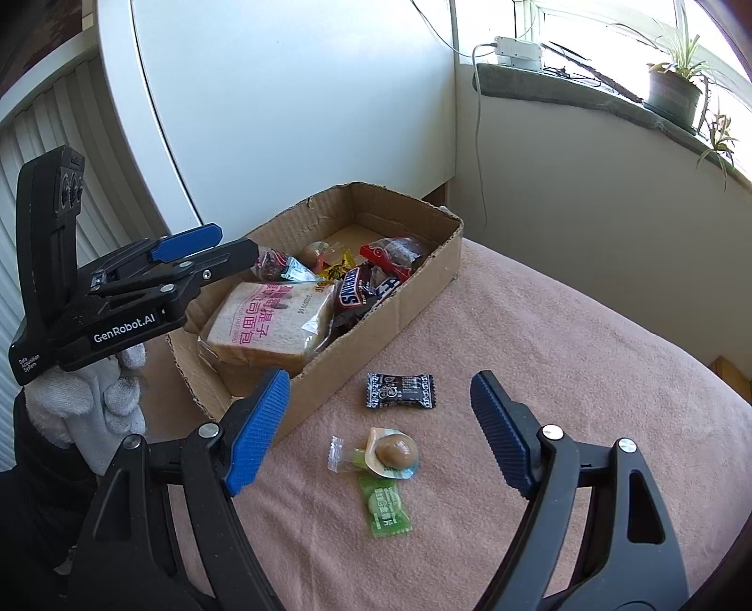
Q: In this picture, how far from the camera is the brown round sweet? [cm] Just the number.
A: 16.3
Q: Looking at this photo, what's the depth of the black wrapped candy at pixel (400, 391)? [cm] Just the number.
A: 20.3
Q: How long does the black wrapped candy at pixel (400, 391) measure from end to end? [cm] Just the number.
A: 5.2
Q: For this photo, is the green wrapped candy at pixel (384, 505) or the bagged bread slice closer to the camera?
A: green wrapped candy
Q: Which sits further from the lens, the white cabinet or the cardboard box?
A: white cabinet
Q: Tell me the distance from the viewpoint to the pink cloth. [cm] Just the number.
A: 22.6
